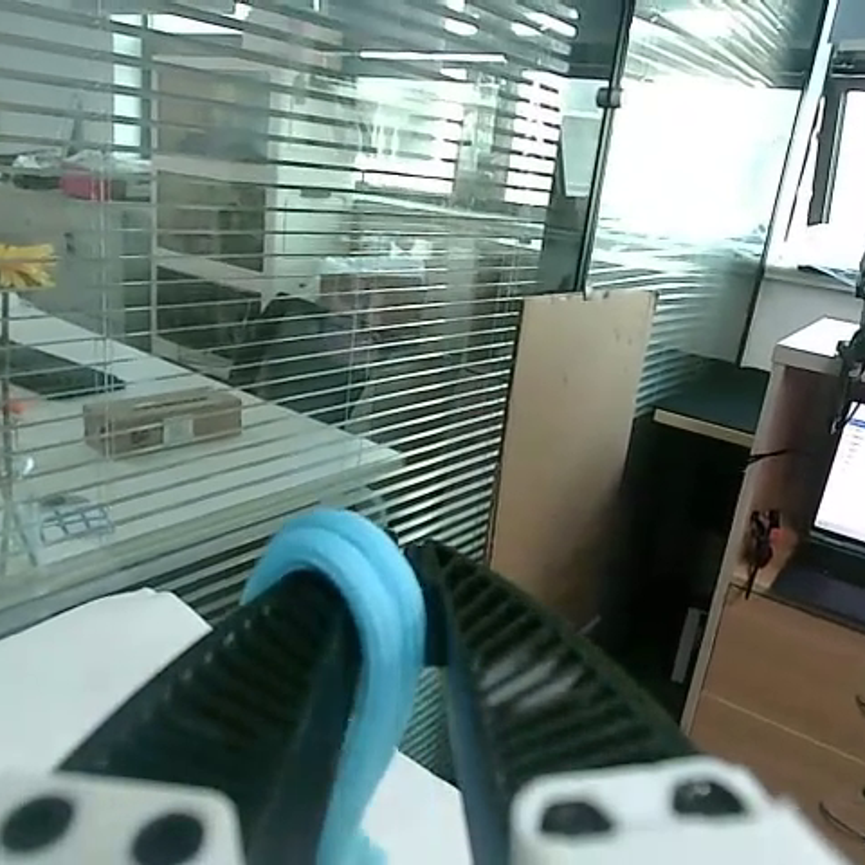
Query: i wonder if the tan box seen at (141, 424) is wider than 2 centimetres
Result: Yes.
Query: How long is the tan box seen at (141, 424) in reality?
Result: ~17.0 centimetres.
